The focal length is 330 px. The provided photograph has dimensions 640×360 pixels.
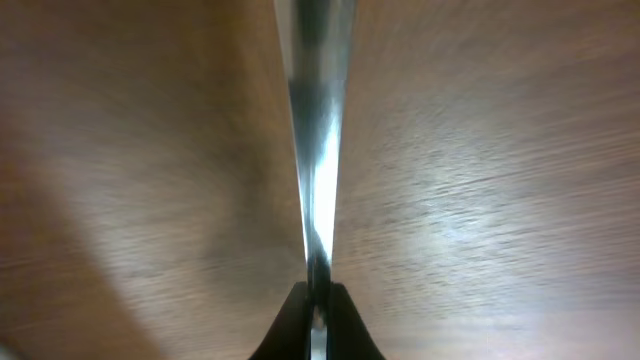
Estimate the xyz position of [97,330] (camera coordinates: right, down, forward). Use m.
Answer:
(-0.105, 0.073, 0.154)

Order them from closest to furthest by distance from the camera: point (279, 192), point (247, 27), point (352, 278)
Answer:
point (247, 27) < point (279, 192) < point (352, 278)

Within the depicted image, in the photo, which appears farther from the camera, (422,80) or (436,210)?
(436,210)

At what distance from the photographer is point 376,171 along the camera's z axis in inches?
4.41

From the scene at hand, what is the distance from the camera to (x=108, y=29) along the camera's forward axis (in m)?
0.088

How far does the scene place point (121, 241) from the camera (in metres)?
0.126

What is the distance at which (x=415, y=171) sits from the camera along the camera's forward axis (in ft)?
0.368

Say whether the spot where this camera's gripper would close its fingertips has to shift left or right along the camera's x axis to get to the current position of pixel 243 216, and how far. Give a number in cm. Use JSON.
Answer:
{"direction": "left", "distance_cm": 2.7}

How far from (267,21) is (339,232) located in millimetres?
77

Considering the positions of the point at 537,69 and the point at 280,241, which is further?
the point at 280,241

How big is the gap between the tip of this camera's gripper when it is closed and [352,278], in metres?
0.046

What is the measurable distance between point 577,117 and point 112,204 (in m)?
0.161

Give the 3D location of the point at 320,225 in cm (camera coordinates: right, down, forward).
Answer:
(0.1, 1.8, 12.3)

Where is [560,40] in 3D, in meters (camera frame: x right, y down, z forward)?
(0.070, -0.040, 0.092)

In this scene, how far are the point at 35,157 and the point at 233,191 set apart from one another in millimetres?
66

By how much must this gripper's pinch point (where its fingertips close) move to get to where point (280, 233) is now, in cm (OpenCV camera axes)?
(-1.4, -1.4, 3.0)

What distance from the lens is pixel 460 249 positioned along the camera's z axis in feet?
0.430

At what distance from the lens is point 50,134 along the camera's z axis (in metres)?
0.103

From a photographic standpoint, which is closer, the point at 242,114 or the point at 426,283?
the point at 242,114

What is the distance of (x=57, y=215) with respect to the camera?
11.9cm

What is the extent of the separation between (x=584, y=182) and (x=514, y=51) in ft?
0.195

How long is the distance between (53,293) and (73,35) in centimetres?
11.4

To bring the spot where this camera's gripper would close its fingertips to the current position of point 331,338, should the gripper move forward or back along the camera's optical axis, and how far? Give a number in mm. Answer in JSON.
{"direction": "back", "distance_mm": 28}

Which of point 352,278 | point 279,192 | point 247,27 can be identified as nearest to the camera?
point 247,27

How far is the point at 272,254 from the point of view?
130 millimetres

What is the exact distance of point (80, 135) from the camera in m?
0.103

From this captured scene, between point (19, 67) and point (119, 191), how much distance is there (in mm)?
45
